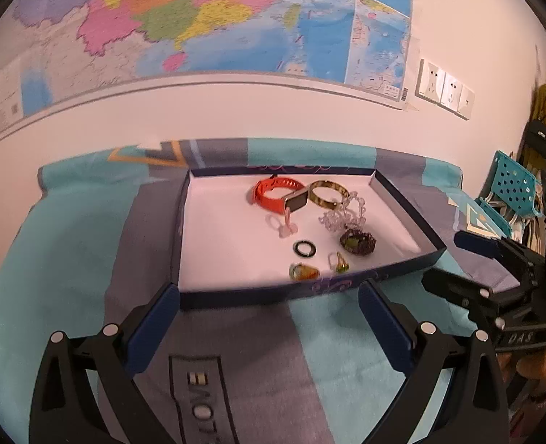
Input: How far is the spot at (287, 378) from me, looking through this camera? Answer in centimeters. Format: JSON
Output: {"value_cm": 13.2}
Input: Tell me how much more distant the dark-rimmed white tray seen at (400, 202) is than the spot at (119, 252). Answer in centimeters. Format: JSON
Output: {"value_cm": 9.7}
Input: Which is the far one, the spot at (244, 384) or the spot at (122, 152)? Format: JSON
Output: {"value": "spot at (122, 152)"}
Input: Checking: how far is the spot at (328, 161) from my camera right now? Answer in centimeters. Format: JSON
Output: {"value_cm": 38.2}
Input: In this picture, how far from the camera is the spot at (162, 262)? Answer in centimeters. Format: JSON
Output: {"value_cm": 19.6}
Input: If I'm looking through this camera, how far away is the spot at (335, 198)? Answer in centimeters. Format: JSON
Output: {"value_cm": 30.9}
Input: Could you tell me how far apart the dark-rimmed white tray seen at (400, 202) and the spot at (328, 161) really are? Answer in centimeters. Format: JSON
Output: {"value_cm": 15.1}
